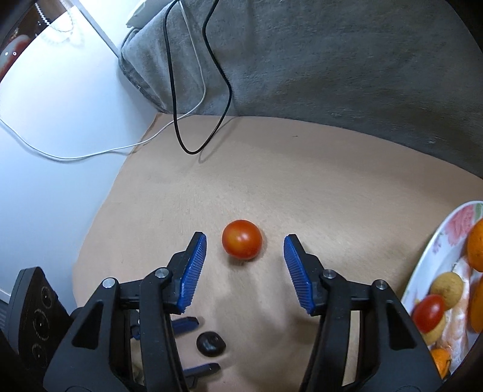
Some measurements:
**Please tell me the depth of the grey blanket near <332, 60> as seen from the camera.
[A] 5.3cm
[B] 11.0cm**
[B]

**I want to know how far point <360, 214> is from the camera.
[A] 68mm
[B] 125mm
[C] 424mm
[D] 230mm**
[B]

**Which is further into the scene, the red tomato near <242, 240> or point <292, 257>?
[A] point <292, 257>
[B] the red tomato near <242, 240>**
[B]

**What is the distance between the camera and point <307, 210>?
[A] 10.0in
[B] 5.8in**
[B]

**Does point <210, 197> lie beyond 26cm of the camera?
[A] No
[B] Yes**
[A]

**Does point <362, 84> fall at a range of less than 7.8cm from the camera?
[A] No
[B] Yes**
[A]

